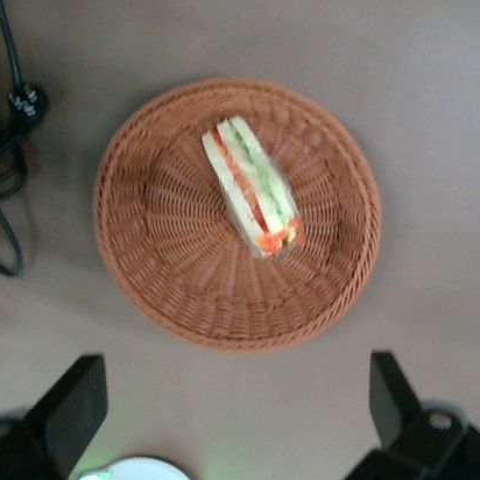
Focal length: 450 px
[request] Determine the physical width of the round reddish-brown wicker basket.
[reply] 291mm
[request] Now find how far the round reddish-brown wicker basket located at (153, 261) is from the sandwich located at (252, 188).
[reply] 181mm
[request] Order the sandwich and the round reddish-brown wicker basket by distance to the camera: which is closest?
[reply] The sandwich
